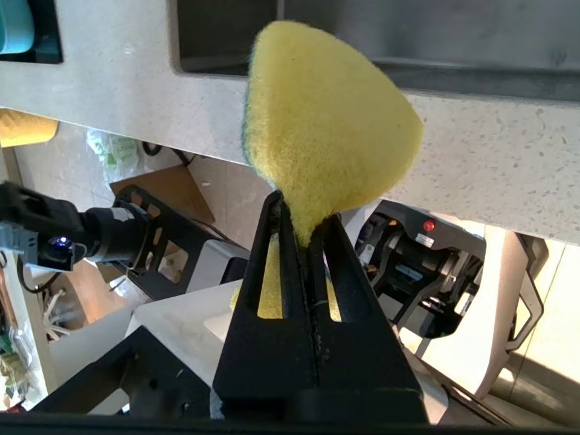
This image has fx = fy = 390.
The point at [214, 264] is less than 100 centimetres from camera, true? (Y/N)
Y
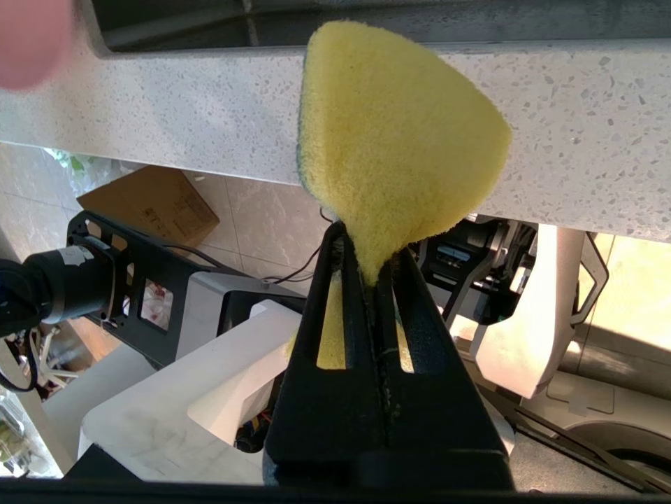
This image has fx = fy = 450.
The point at [10, 444] is less than 55 centimetres from camera, true? (Y/N)
N
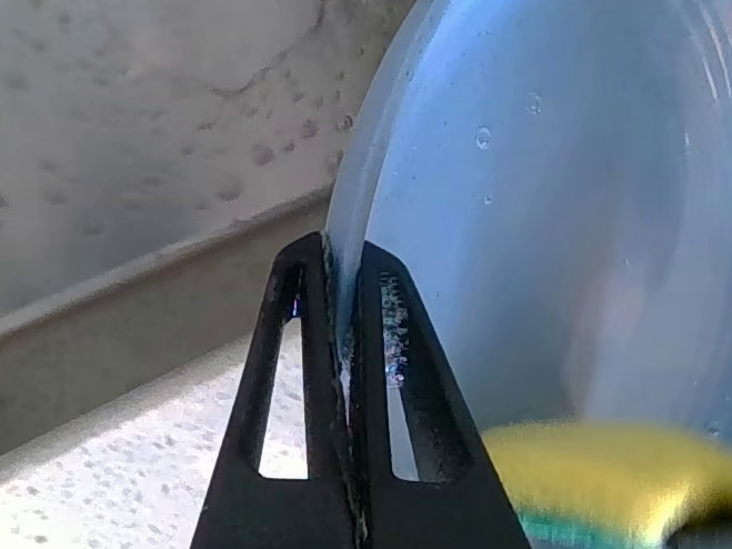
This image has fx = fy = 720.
The point at [711, 300] is less than 44 centimetres from camera, true? (Y/N)
Y
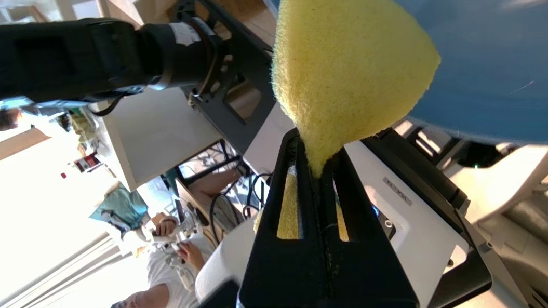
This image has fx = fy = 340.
The point at [26, 304] is less than 480 centimetres from camera, true? (Y/N)
Y
